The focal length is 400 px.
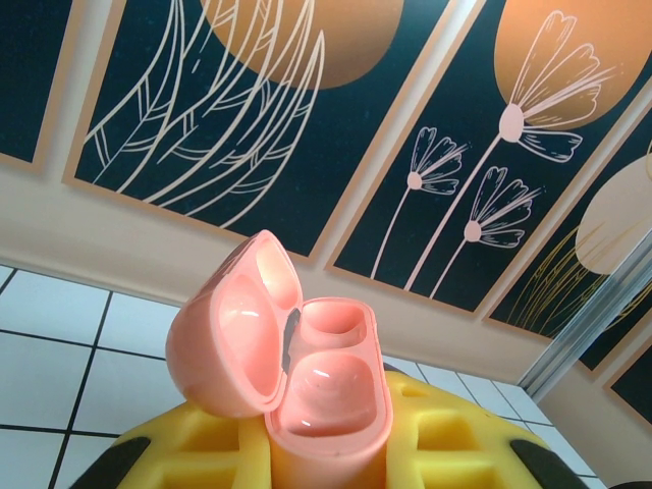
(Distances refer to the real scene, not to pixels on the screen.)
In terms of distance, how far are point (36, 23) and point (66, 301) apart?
0.282m

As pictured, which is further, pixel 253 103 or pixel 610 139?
pixel 610 139

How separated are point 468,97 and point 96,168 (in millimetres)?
471

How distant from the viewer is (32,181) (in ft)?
1.469

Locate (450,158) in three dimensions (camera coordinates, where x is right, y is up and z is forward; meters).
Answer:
(0.180, 0.126, 0.571)

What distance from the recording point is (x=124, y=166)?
0.465 m

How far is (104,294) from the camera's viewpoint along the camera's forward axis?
18.92 inches

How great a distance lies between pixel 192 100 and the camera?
17.71 inches

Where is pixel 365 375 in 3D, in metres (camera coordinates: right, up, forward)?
(0.008, -0.025, 0.078)

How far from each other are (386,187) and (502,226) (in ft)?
0.752

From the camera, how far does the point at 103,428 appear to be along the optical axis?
344 millimetres

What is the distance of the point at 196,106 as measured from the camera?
0.454 m

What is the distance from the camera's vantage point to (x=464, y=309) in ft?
2.387

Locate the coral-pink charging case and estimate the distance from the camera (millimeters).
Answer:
(306, 377), 76 millimeters

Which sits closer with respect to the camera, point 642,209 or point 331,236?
point 331,236

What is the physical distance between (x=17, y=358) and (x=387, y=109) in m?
0.477

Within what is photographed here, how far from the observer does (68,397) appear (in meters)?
0.352

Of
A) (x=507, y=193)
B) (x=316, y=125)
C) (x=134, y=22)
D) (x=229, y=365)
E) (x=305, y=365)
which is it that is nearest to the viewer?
(x=229, y=365)
